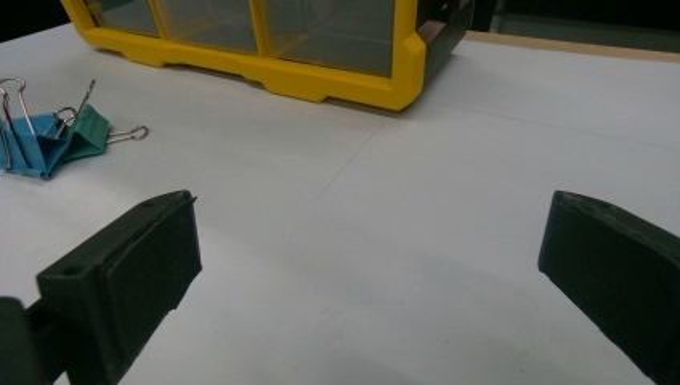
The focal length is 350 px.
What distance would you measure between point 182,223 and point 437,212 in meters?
0.138

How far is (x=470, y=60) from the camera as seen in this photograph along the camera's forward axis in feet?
1.083

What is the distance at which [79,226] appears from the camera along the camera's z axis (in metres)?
0.189

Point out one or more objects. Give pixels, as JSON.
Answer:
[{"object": "binder clips", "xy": [52, 133]}]

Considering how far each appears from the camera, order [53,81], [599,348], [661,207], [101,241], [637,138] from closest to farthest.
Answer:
[101,241]
[599,348]
[661,207]
[637,138]
[53,81]

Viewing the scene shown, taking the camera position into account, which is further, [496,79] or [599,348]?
[496,79]

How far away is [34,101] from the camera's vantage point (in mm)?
311

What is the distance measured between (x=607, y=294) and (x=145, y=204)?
4.03 inches

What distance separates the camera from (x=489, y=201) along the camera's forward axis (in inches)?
7.47

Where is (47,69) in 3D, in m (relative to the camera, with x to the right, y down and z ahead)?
(-0.311, -0.131, 0.369)

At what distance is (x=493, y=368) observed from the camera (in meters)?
0.126

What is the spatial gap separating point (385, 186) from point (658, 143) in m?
0.177

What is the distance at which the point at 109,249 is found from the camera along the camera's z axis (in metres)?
0.061

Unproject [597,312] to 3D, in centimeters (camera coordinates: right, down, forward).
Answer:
(5.5, 2.6, 7.4)

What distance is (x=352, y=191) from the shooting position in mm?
202

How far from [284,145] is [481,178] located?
0.129 meters

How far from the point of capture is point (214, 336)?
14.0cm
